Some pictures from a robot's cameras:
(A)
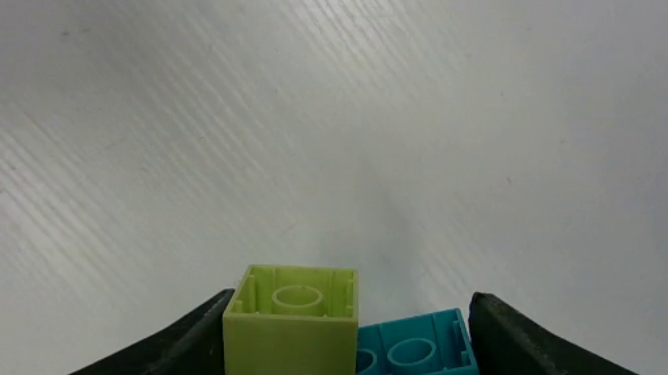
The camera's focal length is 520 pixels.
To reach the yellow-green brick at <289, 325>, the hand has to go left.
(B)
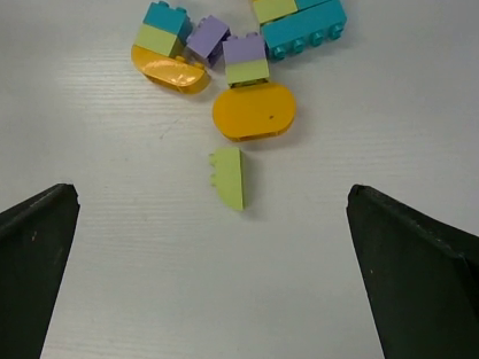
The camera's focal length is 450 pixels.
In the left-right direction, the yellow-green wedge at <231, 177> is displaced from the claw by 15 millimetres right.
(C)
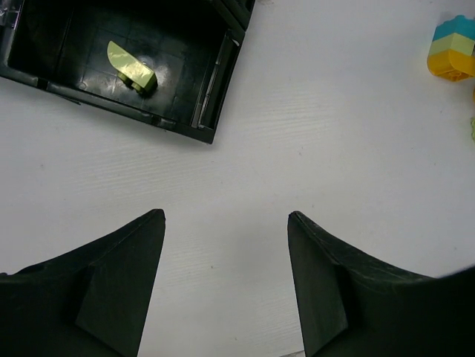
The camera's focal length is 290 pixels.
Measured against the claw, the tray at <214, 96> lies left.
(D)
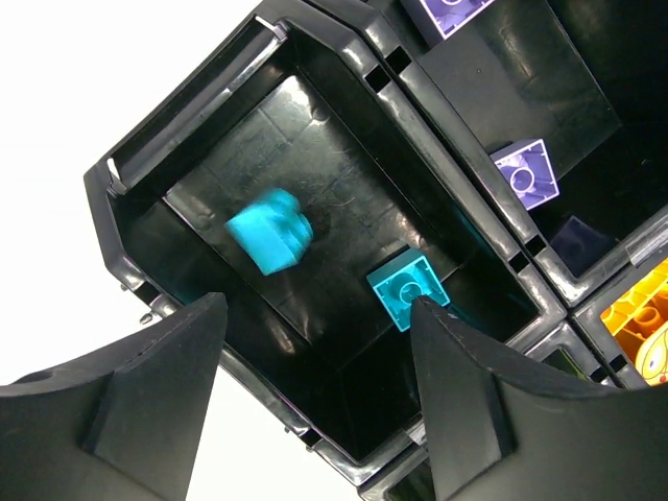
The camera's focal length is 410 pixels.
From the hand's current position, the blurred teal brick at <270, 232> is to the left.
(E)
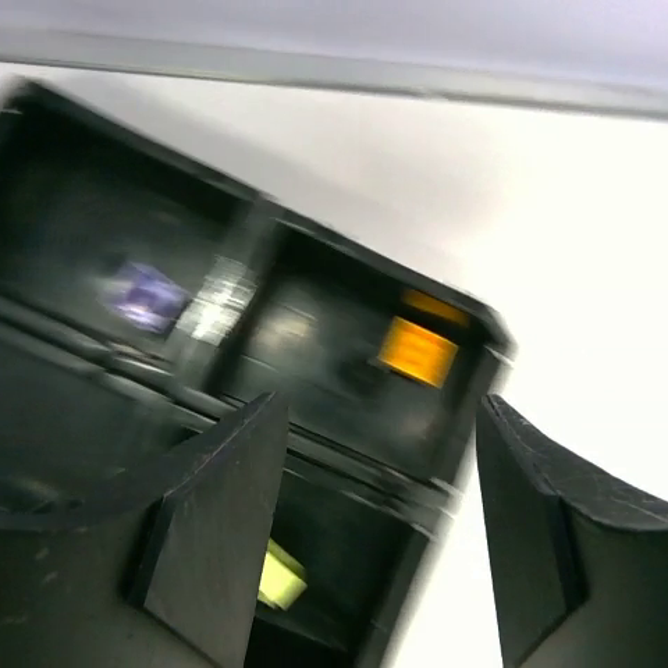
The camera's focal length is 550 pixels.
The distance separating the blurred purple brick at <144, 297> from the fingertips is 259 millimetres.
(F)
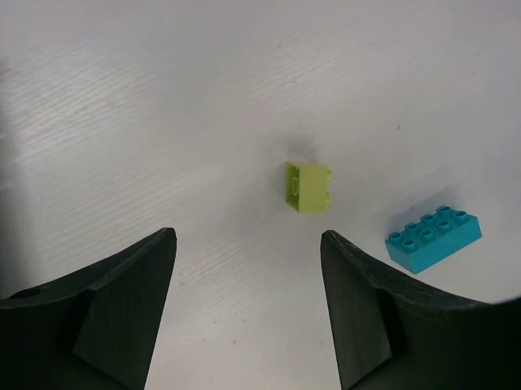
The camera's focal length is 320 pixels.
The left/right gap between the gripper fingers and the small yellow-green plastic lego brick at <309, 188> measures 39 millimetres right.
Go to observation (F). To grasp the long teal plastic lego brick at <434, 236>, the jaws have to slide right.
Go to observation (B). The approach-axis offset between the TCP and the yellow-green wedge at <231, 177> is 114 millimetres.
